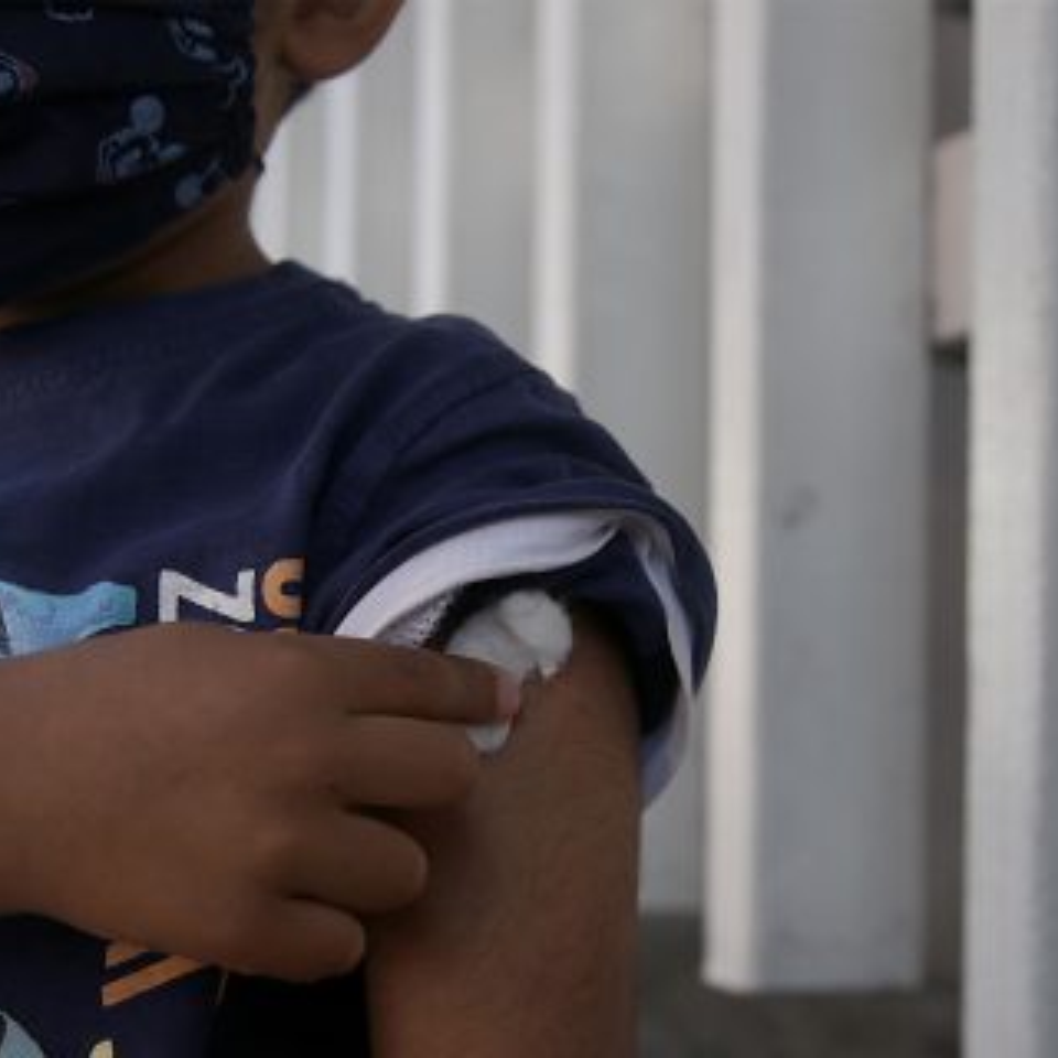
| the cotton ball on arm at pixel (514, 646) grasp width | 0.028 metres |
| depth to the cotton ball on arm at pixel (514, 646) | 0.891 metres |
